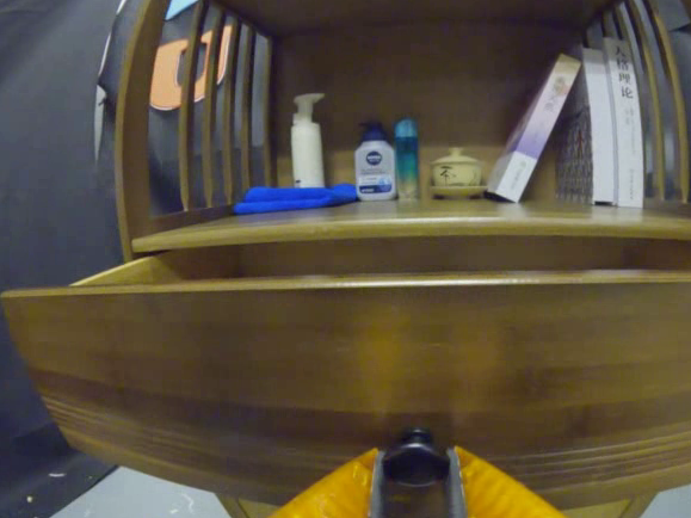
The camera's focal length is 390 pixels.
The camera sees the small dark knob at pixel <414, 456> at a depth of 112 mm.
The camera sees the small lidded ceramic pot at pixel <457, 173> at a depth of 516 mm.
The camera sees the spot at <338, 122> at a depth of 619 mm.
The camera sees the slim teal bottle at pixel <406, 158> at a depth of 565 mm.
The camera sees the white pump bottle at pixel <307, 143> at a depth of 569 mm.
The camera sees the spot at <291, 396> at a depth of 137 mm.
